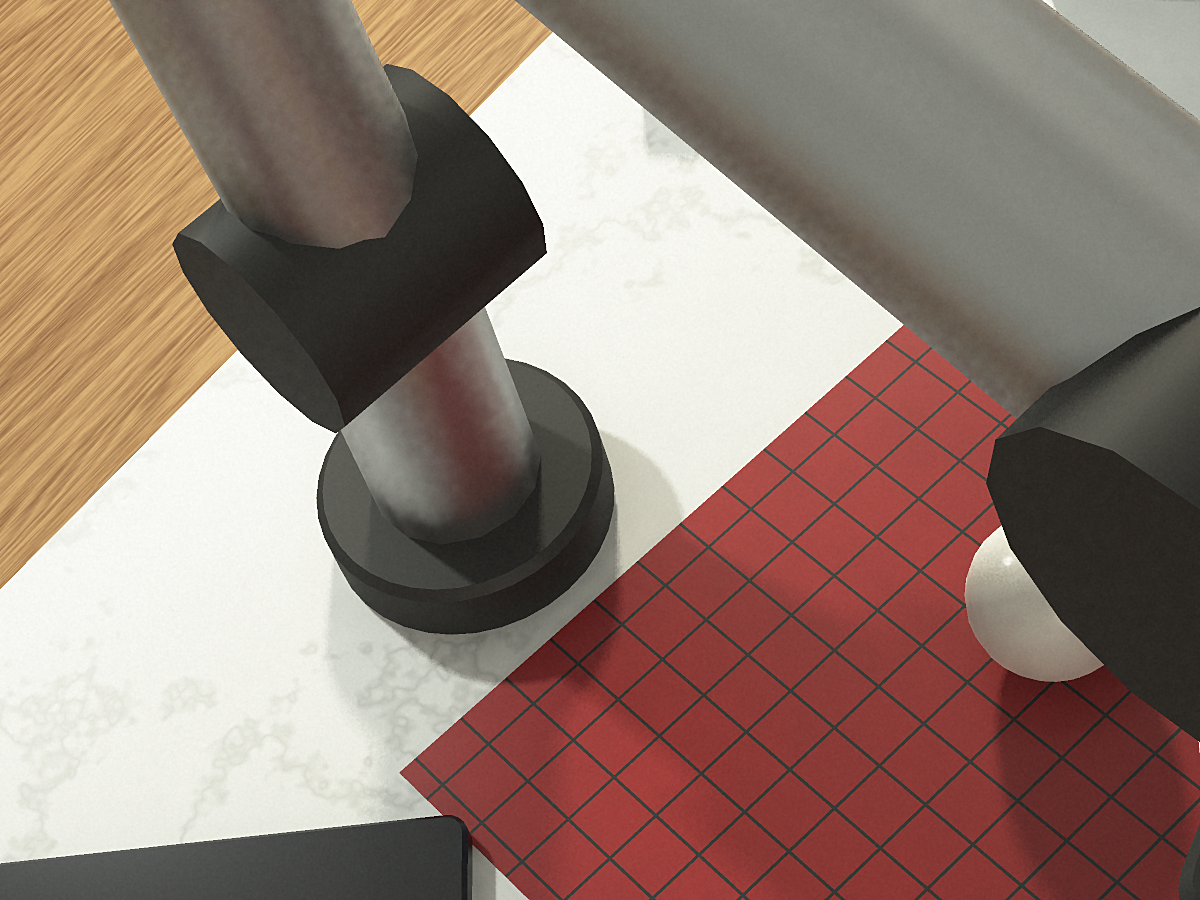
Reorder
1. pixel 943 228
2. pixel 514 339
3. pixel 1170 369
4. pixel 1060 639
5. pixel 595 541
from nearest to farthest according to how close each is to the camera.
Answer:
pixel 1170 369 < pixel 943 228 < pixel 1060 639 < pixel 595 541 < pixel 514 339

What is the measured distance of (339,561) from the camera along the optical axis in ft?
3.639

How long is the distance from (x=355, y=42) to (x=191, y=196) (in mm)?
1523

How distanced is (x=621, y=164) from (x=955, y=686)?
1.091 ft

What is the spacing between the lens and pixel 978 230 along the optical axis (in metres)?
0.542

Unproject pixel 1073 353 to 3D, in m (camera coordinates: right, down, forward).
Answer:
(0.098, -0.020, 0.536)

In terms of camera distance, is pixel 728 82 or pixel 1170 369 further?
pixel 728 82

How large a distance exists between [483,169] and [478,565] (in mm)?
199

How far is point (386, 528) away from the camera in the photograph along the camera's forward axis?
3.640 feet

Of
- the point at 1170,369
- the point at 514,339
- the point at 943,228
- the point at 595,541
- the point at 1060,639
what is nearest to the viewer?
the point at 1170,369

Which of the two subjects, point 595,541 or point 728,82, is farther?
point 595,541

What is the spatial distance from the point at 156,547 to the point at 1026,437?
707 millimetres

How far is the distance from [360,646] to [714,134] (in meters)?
0.577

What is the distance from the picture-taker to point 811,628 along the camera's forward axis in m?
1.081

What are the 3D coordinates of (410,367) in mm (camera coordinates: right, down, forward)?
(-72, -31, 981)

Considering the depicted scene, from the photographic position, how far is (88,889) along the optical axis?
1063 mm

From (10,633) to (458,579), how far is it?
0.719 ft

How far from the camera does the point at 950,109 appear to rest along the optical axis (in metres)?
0.545

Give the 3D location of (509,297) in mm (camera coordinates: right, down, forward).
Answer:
(-42, -72, 1214)

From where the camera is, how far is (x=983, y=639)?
1019mm

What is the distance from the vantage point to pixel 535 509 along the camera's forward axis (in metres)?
1.100

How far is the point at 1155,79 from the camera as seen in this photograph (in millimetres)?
1212

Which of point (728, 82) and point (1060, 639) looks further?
point (1060, 639)
